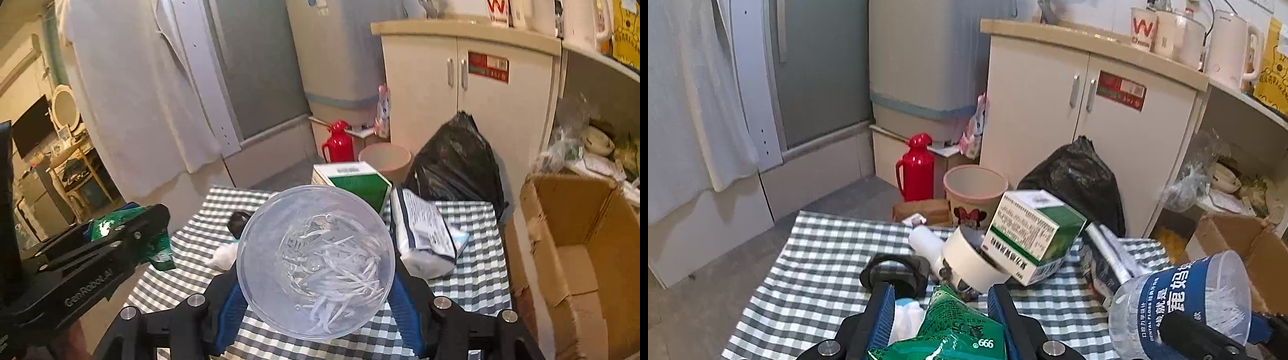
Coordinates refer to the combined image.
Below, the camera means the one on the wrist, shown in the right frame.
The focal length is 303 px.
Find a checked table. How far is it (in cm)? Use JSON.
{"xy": [814, 272], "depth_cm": 34.9}
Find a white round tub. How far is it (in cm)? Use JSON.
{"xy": [968, 262], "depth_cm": 29.9}
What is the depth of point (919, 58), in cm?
98.8
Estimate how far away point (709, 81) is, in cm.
69.0
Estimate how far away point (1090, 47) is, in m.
0.676
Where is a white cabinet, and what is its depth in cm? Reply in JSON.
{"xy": [1089, 109], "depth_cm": 78.4}
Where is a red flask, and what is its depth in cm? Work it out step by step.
Position in the image: (917, 168)
Edge pixels: (895, 167), (934, 167)
Size in pixels = 934 − 895 = 39 px
Physical size ≈ 14.5 cm
Distance = focal length × physical size ÷ size in pixels = 303 × 14.5 ÷ 39 = 112.7 cm
